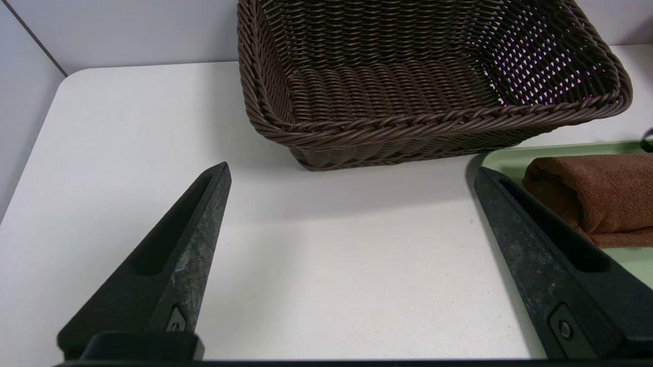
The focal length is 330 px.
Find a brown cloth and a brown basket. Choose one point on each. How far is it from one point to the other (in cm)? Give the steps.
Brown cloth: at (595, 187), depth ~ 24.6 cm
Brown basket: at (388, 82), depth ~ 36.4 cm
Offset in the image plane ~ 17.7 cm
Depth offset = 36.4 - 24.6 = 11.8 cm
Straight-line distance = sqrt(offset in the image plane**2 + depth offset**2) = sqrt(17.7**2 + 11.8**2) = 21.3 cm
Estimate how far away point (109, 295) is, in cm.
6.7
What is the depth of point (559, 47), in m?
0.294
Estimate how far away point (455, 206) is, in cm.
30.2
